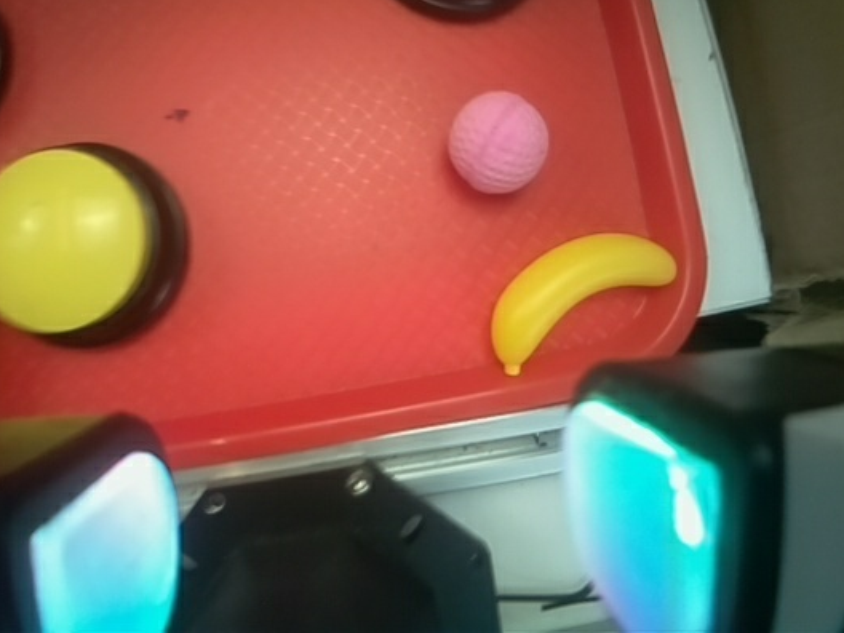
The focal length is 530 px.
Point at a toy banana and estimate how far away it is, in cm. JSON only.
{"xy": [595, 264], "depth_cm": 22.7}
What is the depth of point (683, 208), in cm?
23.8
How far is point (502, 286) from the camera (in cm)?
24.4
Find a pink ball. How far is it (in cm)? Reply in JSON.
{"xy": [499, 141], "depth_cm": 20.8}
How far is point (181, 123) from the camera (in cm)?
24.0
